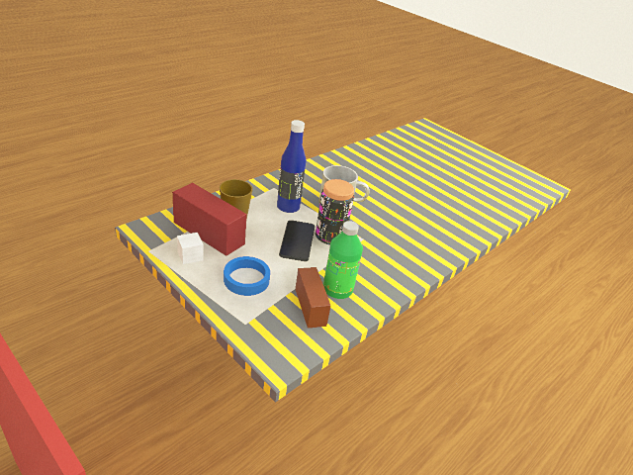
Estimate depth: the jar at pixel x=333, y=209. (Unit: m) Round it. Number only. 1.2
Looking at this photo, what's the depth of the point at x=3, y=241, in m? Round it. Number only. 2.0
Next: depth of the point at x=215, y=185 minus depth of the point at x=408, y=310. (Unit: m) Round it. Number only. 0.5
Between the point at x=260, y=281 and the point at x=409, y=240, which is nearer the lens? point at x=260, y=281
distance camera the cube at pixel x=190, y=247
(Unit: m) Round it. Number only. 1.1
